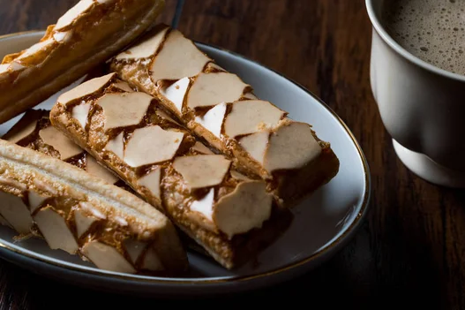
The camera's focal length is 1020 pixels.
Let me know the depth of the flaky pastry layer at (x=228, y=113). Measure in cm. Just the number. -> 38.6
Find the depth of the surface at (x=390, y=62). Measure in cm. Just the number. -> 39.0
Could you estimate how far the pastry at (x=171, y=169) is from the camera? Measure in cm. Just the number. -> 36.8
